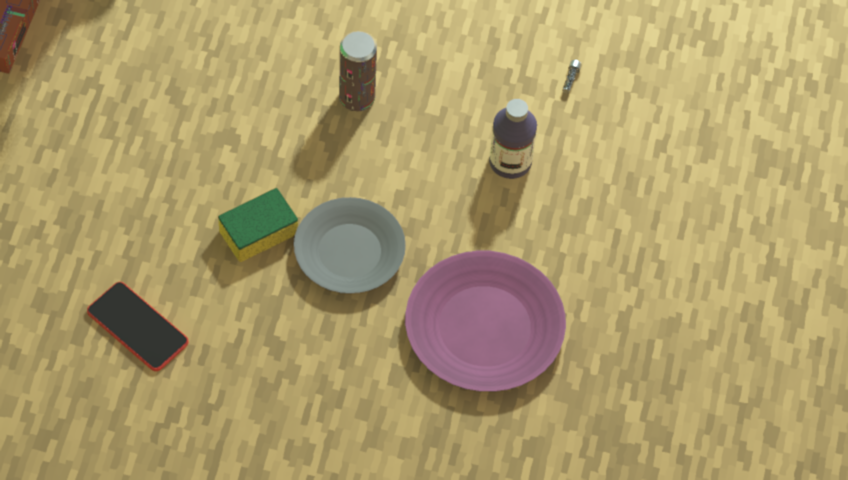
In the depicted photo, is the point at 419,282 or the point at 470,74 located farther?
the point at 470,74

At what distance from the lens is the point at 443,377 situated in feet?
10.618

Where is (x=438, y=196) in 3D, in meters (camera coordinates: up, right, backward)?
(0.062, 0.021, -3.411)

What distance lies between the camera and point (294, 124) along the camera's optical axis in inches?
136.43

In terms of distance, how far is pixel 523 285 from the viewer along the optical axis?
332.8 cm

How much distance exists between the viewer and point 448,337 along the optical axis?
10.792 feet

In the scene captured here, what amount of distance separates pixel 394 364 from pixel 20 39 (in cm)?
76.0

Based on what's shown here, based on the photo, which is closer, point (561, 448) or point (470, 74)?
point (561, 448)

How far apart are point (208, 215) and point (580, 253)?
0.529m

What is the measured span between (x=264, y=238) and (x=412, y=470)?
39.7 cm

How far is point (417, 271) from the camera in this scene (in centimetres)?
334.6

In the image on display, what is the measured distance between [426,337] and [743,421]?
0.446m

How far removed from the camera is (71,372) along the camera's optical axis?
324.3 centimetres

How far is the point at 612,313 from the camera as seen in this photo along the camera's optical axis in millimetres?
3324

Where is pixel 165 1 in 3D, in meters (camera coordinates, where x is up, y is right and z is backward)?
(0.356, -0.386, -3.570)

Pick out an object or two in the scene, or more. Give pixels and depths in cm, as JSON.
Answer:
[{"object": "can", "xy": [357, 71], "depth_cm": 338.9}, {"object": "plate", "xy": [349, 245], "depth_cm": 335.9}]

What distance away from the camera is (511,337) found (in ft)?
10.804
